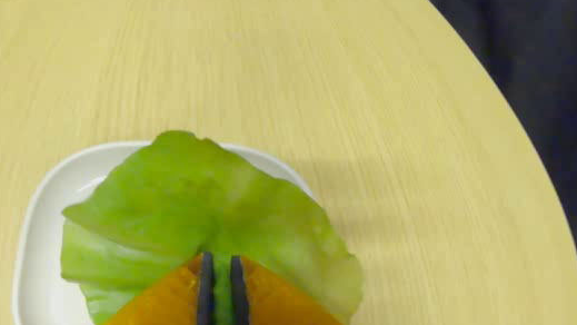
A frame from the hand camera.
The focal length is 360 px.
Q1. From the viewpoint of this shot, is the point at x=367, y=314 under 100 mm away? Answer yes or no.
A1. no

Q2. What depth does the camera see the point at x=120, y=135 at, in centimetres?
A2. about 19.3 cm

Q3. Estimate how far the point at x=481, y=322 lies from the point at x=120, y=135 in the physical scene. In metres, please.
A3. about 0.260 m

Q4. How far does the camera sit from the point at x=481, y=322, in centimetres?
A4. about 17.6 cm

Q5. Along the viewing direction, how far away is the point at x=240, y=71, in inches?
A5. about 9.6 in

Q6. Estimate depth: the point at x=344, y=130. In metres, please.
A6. about 0.235 m

